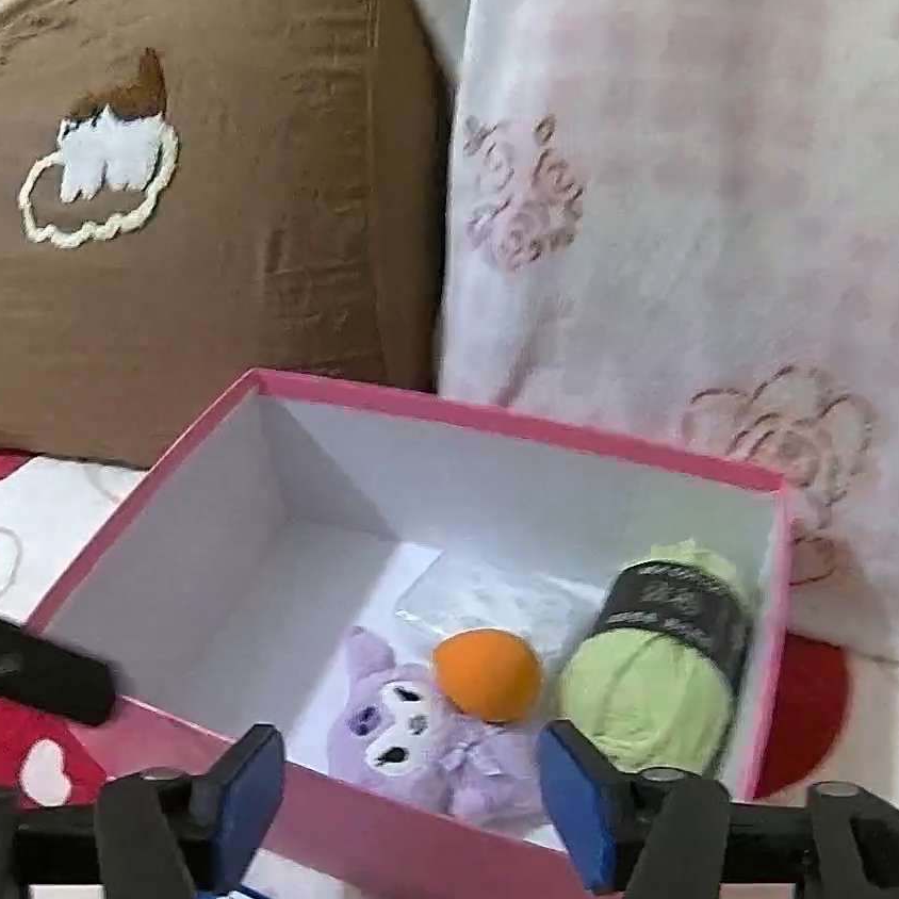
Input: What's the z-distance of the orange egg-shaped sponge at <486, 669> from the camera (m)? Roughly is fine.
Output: 0.34 m.
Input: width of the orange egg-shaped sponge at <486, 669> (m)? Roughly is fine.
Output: I'd say 0.05 m.
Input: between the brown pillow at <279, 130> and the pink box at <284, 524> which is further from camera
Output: The pink box sits farther back.
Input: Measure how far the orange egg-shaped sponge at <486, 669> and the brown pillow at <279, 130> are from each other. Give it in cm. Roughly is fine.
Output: It's about 30 cm.
